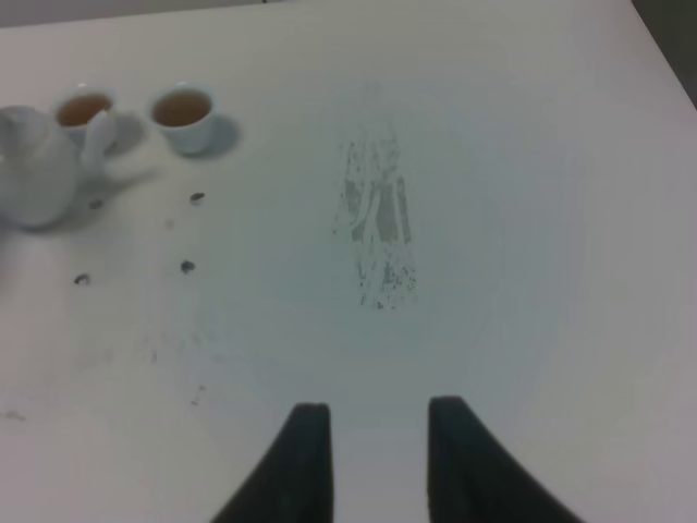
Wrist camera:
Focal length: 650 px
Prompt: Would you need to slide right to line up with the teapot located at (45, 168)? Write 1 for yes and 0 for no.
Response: 0

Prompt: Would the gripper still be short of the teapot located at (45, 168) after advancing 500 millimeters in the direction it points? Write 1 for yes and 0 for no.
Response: 0

